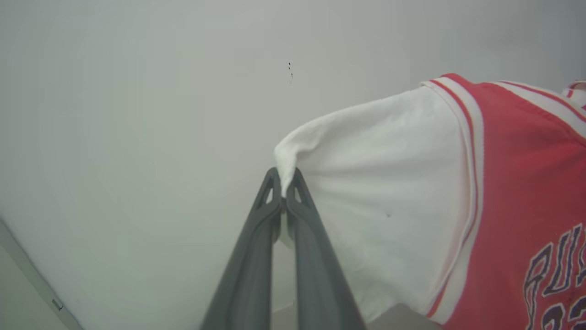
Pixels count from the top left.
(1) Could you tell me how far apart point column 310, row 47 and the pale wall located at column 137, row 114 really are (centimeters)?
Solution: about 43.5 cm
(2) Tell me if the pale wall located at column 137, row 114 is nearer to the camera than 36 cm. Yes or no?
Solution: no
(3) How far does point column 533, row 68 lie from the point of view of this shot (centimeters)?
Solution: about 64.6 cm
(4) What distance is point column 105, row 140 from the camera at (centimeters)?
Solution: about 51.3 cm
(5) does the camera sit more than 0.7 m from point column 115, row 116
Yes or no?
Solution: no
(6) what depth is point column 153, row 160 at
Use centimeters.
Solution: about 53.8 cm
